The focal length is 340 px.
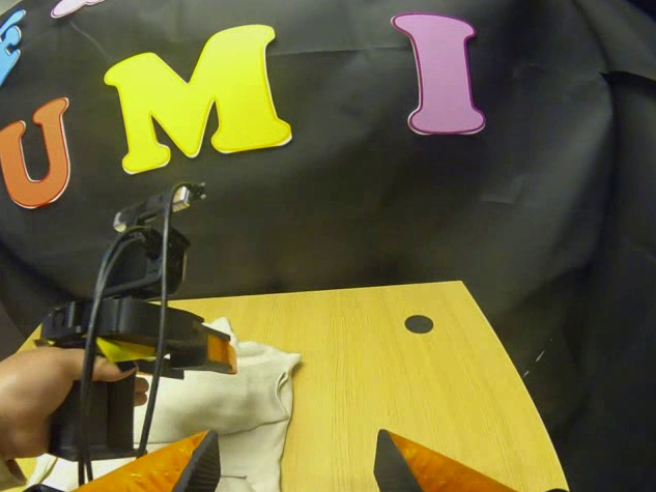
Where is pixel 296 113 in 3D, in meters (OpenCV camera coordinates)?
(-0.051, -0.281, 0.569)

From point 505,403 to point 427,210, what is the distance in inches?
17.13

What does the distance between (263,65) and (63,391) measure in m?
0.619

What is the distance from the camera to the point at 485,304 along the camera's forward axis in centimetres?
76.0

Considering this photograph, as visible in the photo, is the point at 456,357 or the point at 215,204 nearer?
the point at 456,357

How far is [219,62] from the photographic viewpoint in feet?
1.699

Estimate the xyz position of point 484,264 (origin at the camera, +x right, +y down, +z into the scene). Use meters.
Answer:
(0.364, 0.036, 0.714)

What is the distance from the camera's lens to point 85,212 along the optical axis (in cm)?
65.0

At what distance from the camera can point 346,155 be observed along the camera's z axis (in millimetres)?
608

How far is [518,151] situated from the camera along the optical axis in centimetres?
58.6

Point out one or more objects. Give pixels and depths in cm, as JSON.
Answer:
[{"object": "garment", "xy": [251, 406], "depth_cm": 41.2}]

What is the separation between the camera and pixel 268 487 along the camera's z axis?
0.290 m

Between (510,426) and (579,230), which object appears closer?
(510,426)

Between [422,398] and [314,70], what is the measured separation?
2.108ft

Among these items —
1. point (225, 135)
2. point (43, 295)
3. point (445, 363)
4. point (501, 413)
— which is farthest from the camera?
point (43, 295)

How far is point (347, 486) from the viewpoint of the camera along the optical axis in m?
0.296

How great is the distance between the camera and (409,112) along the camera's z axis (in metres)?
0.562

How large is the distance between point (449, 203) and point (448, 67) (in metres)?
0.317
